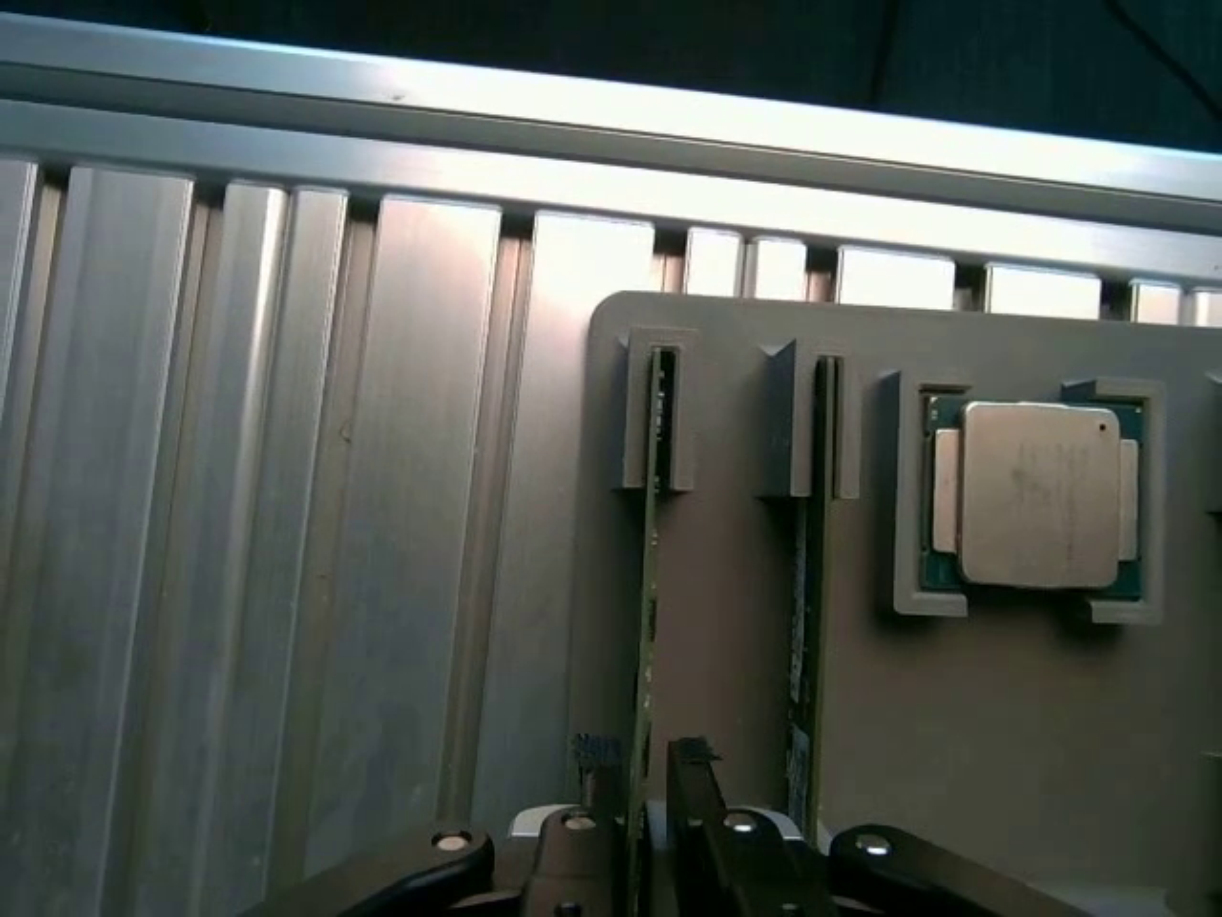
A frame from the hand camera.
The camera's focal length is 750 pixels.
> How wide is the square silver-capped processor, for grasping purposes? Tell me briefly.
Width-wise, the square silver-capped processor comes in at 37 mm.
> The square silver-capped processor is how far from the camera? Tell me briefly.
From the viewpoint of this photo, the square silver-capped processor is 173 mm away.
